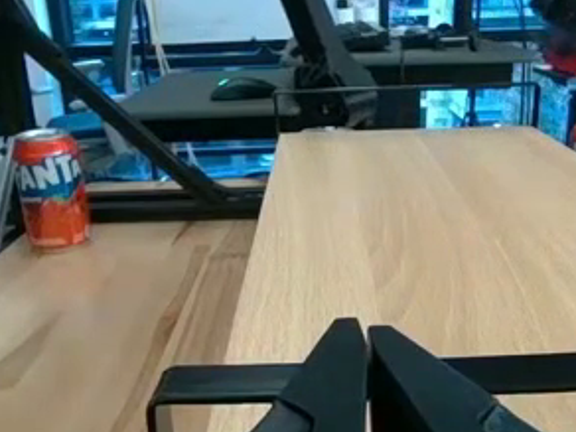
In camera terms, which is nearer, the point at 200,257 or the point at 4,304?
the point at 4,304

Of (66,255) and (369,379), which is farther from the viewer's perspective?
(66,255)

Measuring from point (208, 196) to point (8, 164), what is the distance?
0.742 feet

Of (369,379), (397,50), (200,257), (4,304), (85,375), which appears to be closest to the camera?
(369,379)

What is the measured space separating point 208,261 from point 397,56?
68.6cm

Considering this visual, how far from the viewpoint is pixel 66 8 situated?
3.527 metres

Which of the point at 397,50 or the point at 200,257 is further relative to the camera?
the point at 397,50

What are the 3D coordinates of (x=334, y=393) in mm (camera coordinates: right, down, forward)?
(6, 21, 75)

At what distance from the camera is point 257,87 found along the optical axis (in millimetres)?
1272

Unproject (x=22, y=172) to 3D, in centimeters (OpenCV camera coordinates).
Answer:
(-28.1, -4.5, 69.1)

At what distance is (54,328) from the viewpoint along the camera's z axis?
1.735 feet

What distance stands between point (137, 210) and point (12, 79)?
0.654 feet

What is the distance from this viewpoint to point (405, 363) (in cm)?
8.4

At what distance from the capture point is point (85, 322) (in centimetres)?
53.4

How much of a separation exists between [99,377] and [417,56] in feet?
2.988

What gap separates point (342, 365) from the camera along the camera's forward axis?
3.28 inches

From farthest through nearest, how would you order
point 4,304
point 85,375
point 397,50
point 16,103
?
point 397,50, point 16,103, point 4,304, point 85,375

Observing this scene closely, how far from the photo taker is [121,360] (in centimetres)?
47.5

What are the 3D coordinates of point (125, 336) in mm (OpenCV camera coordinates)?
(-128, 96, 508)

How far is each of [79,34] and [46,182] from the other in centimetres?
315.3

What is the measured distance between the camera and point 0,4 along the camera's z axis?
704 millimetres

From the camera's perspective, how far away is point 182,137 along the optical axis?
3.934 feet

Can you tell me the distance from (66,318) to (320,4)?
0.433m
